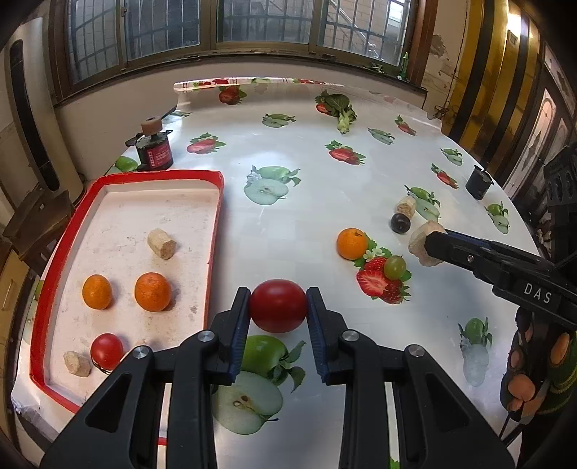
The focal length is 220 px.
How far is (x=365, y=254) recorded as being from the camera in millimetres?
246

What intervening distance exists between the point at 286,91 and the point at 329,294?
0.55 meters

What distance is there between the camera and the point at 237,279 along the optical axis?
0.708 ft

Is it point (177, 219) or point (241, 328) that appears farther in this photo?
point (177, 219)

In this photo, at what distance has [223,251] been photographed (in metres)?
0.23

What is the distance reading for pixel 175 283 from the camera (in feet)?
0.66

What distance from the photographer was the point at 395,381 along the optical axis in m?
0.06

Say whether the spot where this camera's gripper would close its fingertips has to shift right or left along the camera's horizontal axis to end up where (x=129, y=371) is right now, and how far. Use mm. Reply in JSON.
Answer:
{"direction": "left", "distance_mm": 51}

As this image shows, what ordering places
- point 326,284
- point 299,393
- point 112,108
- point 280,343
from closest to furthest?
point 299,393 < point 280,343 < point 326,284 < point 112,108

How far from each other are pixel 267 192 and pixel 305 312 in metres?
0.22

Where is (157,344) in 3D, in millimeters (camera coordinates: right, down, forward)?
(-107, 96, 161)

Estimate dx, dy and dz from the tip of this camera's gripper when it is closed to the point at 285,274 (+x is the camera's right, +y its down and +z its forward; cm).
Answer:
(0.8, 0.3, 9.3)

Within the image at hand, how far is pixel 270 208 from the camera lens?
28.2cm

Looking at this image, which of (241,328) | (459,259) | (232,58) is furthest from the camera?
(232,58)

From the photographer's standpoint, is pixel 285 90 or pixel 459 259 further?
pixel 285 90

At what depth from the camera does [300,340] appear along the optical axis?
0.18 meters

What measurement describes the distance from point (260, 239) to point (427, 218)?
26.6 cm

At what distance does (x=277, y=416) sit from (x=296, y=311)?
0.365 ft

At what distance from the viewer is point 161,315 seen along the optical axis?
179 mm

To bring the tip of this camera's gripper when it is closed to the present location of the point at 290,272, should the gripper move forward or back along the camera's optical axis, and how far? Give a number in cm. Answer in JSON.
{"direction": "forward", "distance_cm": 9.5}

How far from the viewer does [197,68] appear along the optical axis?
38.22 inches

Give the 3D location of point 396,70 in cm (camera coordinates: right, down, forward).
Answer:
(76.0, -106.0, 96.9)

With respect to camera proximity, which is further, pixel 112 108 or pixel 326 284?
pixel 112 108

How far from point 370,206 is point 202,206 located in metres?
0.23

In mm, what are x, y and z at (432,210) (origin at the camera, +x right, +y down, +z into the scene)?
(265, -44, 312)

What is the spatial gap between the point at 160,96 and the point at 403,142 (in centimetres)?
140.3

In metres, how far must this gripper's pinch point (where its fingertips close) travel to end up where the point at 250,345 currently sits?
0.08
